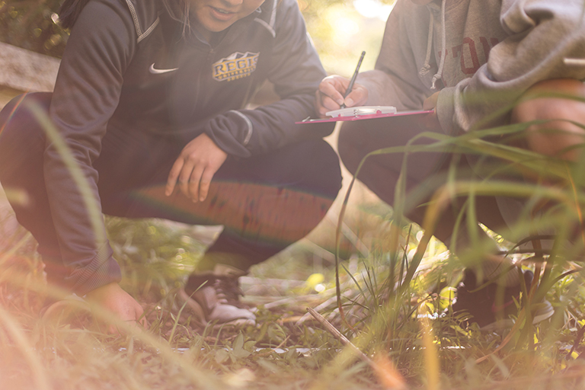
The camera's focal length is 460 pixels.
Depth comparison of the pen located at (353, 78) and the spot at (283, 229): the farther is the spot at (283, 229).
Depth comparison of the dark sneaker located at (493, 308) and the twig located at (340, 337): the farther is the dark sneaker.
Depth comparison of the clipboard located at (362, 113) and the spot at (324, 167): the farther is the spot at (324, 167).
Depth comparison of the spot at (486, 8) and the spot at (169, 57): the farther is the spot at (169, 57).
